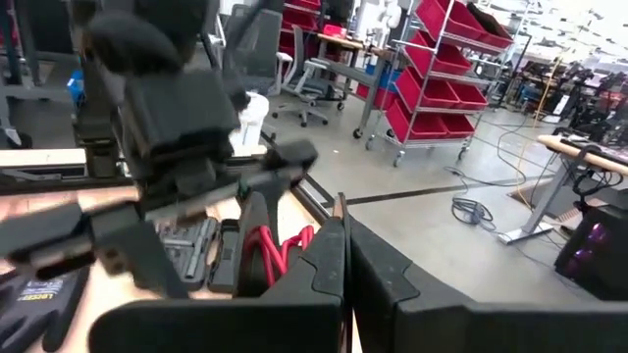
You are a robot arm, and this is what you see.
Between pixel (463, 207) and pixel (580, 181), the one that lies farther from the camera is pixel (463, 207).
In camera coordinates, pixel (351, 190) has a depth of 2.53 m.
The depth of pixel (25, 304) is 0.36 m.
